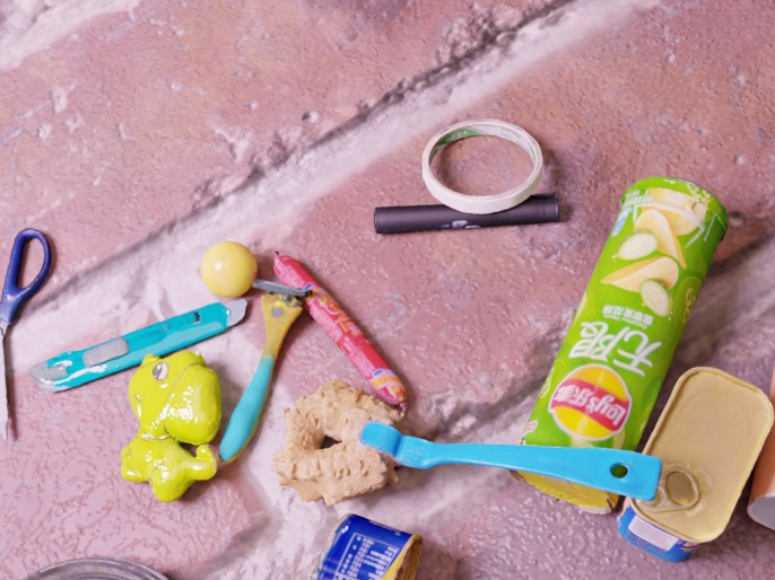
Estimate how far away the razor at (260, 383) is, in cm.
71.0
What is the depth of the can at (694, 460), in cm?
62.4
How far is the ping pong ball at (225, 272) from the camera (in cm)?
73.7
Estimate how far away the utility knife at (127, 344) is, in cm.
73.8
